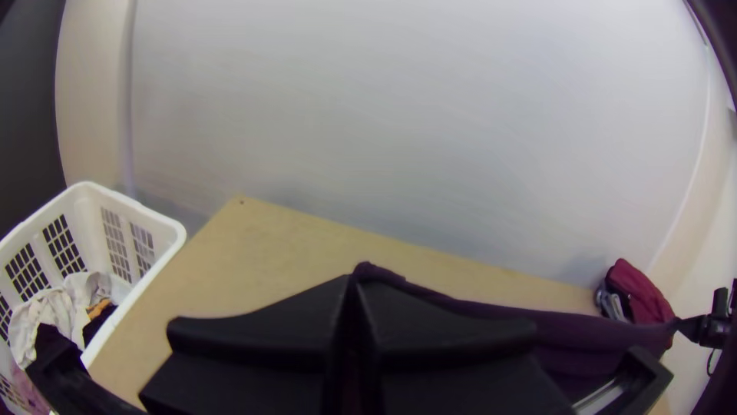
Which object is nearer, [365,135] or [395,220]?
[365,135]

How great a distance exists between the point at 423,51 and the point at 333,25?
0.161 m

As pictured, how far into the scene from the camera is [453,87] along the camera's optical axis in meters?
0.405

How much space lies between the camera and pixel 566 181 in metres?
0.448

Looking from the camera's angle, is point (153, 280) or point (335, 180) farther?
point (335, 180)

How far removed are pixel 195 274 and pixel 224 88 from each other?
0.361 meters

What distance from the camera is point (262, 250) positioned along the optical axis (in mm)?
390

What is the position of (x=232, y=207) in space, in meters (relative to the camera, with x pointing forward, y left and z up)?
(0.465, 0.220, 0.011)

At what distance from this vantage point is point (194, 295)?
0.285 metres

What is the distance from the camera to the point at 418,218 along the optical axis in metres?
0.536

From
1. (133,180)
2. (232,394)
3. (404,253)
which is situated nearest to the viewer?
(232,394)

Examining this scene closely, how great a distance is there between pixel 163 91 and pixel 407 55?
53.2 cm

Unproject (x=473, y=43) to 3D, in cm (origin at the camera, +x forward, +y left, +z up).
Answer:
(35.6, -21.5, 29.5)

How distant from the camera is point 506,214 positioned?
0.506 m

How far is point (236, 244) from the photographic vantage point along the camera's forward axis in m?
0.386

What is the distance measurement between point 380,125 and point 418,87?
9.8 cm

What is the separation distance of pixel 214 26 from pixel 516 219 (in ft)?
2.479

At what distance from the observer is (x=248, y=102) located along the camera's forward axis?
0.459m

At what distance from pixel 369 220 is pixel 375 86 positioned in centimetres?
26.7

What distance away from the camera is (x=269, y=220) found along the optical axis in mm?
461

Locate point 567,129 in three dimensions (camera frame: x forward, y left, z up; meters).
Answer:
(0.394, -0.456, 0.174)

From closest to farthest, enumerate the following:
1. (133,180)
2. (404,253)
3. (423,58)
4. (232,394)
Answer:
(232,394)
(423,58)
(404,253)
(133,180)
